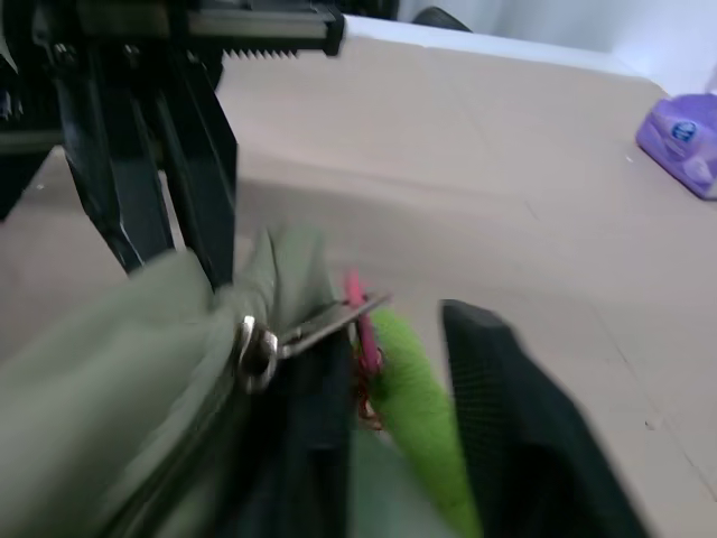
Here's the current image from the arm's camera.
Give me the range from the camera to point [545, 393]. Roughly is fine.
7 centimeters.
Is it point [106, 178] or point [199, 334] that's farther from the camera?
Point [106, 178].
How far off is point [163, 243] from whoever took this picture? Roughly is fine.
9 centimeters.
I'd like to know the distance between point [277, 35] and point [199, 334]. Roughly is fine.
9 centimeters.
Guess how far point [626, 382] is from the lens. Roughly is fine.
26 centimeters.
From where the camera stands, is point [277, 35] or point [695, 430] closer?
Point [277, 35].
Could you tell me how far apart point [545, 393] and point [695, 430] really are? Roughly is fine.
25 centimeters.
